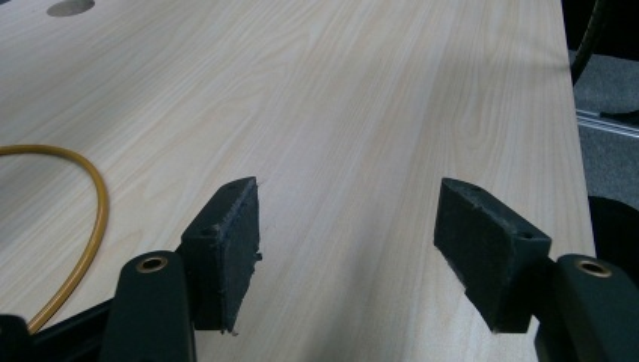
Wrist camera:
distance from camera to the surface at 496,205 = 82 mm
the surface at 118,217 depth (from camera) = 189 mm
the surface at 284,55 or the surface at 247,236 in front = the surface at 247,236
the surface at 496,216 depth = 77 mm
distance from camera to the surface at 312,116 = 244 mm
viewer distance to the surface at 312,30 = 328 mm
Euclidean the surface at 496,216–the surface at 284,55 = 265 mm
